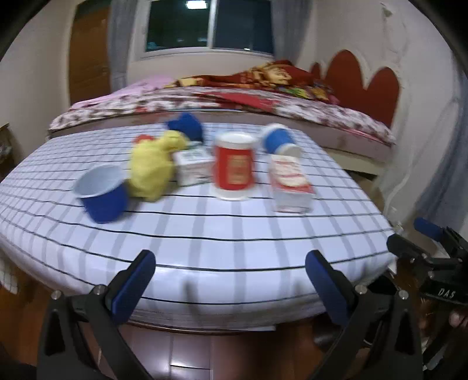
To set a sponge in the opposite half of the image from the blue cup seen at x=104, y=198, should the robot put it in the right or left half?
right
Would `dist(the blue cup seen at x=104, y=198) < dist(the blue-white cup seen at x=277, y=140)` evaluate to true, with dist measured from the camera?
yes
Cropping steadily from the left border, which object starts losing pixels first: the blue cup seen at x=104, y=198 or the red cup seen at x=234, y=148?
the blue cup
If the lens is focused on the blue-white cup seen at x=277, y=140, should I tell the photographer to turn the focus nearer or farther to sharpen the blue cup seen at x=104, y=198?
nearer
